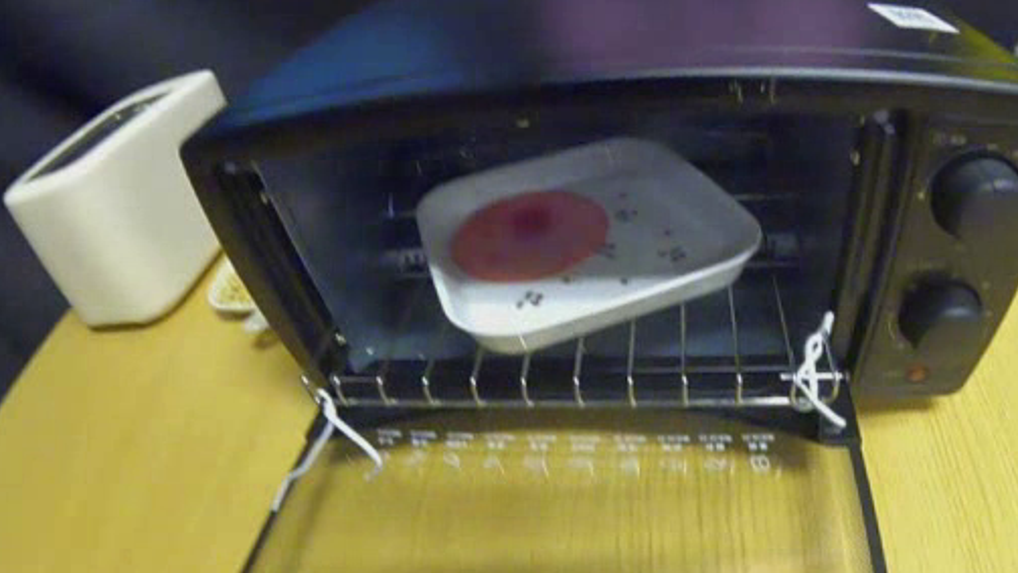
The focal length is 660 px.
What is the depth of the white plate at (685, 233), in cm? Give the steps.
Physical size ≈ 14.8 cm
Opposite edges: (434, 279), (736, 201)
Size in pixels = sqrt((736 - 434)^2 + (279 - 201)^2) = 312 px
Depth = focal length * physical size / size in pixels = 660 * 14.8 / 312 = 31.3 cm
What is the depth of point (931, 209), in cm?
20.2
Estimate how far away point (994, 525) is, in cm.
25.0
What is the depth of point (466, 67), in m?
0.203
